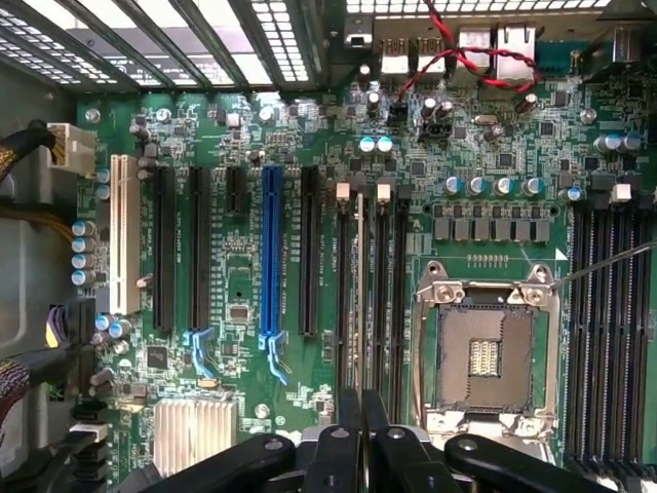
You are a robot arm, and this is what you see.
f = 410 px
- real distance the square silver CPU socket at column 481, row 355 to the green motherboard at column 246, row 298: 13.2 cm
- 3D dist the silver finned heatsink at column 194, row 432 to the spot at pixel column 183, row 15: 20.3 cm
- the green motherboard at column 246, row 298 observed depth: 22.6 cm
- the silver finned heatsink at column 194, row 432 range from camera: 22.3 cm
- which farther the spot at pixel column 183, row 15 vs the spot at pixel column 353, row 79: The spot at pixel column 353, row 79
- sensor-to-square silver CPU socket at column 481, row 355 distance: 21.7 cm
